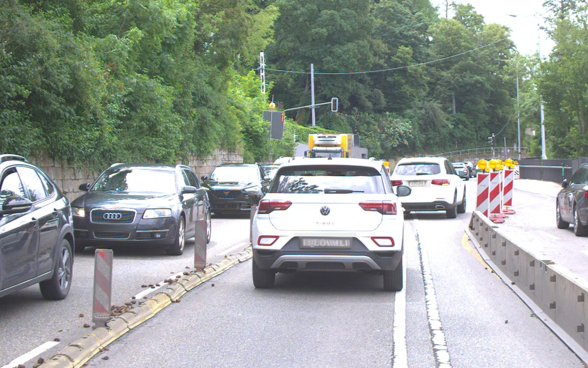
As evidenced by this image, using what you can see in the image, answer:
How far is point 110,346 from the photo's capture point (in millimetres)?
9475

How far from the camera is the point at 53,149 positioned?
25.4 metres

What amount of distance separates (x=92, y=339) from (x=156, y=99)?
23.1 meters

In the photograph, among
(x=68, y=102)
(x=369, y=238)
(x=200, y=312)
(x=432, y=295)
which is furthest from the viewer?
(x=68, y=102)

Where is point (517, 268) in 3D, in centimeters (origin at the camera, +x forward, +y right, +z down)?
(1511, 287, 108)

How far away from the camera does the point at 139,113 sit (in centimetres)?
3170

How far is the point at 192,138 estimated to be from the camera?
140 feet

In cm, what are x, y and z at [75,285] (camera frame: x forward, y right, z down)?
(1271, -235, 109)

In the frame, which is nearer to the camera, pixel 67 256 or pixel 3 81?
pixel 67 256

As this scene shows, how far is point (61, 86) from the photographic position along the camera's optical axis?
2501 cm

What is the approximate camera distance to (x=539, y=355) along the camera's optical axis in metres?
9.48

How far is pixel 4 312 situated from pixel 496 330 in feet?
14.6

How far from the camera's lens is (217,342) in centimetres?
999

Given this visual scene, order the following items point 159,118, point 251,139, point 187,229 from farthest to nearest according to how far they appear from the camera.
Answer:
1. point 251,139
2. point 159,118
3. point 187,229

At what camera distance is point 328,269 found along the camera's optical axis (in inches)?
506

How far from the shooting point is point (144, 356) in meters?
9.26

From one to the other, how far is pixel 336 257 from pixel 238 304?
1.16m

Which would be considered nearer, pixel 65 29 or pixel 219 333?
pixel 219 333

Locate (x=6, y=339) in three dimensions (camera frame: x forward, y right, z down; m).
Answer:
(10.04, -2.45, 1.31)

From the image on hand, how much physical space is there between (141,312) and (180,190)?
904 centimetres

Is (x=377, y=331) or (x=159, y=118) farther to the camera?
(x=159, y=118)

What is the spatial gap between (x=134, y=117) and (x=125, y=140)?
8.34 feet

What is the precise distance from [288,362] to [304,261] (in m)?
3.75
